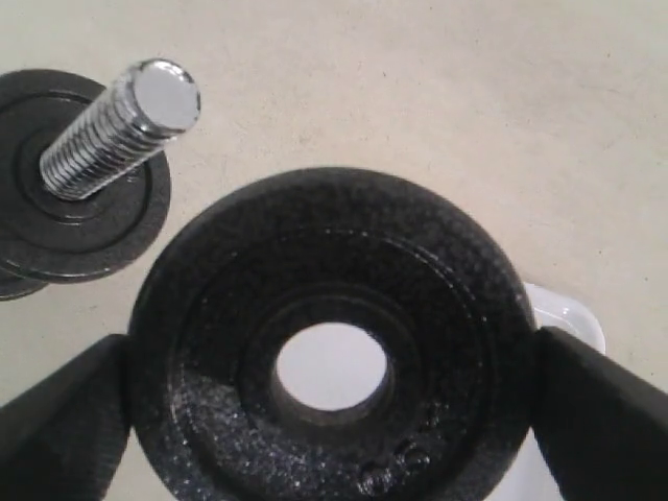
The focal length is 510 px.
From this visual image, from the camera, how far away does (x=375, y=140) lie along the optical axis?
42.4 cm

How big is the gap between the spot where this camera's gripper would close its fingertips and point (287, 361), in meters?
0.258

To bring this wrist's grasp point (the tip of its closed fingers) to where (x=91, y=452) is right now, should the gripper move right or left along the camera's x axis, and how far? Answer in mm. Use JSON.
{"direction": "left", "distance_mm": 46}

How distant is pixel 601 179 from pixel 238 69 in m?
0.313

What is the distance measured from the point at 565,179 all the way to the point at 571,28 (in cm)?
14.7

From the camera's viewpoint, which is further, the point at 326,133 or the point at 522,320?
the point at 326,133

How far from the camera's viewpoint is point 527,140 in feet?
1.389

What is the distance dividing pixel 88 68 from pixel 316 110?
0.206m

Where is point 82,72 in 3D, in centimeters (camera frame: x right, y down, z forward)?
(-21.8, -13.6, 45.4)

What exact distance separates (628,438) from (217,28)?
0.459 metres

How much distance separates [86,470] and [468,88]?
1.359ft

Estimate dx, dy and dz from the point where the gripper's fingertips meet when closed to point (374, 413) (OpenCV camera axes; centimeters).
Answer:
(0.7, 0.4, -1.4)

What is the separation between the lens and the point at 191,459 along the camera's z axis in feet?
0.341

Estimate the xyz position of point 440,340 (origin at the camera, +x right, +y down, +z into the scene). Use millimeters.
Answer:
(22, 22, 102)

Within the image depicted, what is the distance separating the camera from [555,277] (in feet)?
1.259

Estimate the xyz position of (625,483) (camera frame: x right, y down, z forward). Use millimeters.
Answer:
(48, 42, 84)

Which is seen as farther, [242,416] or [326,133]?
[326,133]

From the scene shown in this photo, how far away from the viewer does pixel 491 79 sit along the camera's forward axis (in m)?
0.442

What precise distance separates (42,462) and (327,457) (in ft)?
0.165

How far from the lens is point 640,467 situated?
8.0 centimetres

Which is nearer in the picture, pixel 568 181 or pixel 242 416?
pixel 242 416

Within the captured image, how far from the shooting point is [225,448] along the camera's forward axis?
0.104 meters

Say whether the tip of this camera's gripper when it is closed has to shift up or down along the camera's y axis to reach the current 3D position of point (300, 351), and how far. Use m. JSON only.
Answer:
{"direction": "down", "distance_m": 0.055}

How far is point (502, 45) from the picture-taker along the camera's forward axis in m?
0.454

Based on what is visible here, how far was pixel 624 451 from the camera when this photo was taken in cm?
8.4
